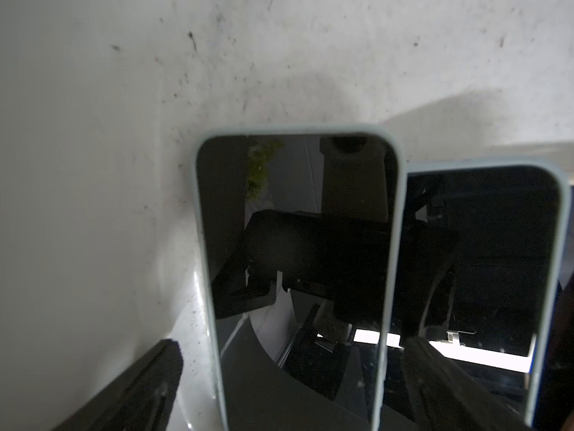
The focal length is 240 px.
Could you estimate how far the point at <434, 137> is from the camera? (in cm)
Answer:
8.9 centimeters or so.
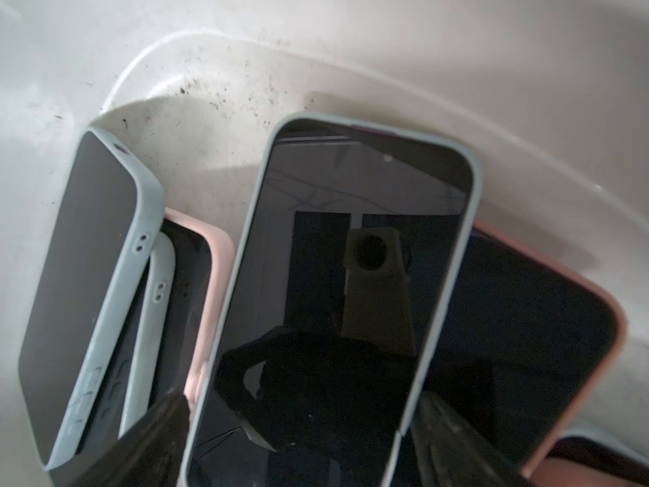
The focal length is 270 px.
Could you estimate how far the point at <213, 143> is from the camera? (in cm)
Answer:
13.2 centimeters or so.
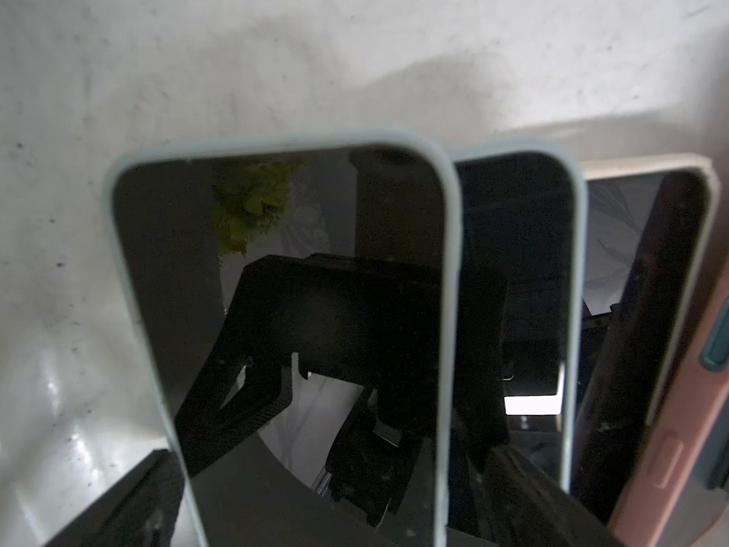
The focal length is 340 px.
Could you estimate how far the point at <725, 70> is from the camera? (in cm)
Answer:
9.6 centimeters or so.
